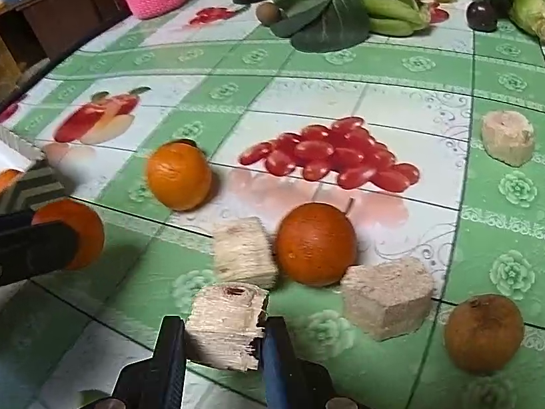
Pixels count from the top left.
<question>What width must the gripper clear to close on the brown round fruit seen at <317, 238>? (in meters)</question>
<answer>Looks like 0.030 m.</answer>
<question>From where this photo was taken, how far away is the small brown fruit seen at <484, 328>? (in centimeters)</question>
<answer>Around 10.4 cm.</answer>
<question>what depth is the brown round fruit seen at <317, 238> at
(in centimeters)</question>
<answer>14.2 cm, roughly.</answer>
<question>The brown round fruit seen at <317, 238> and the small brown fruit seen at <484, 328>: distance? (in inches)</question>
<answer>I get 2.6 in.</answer>
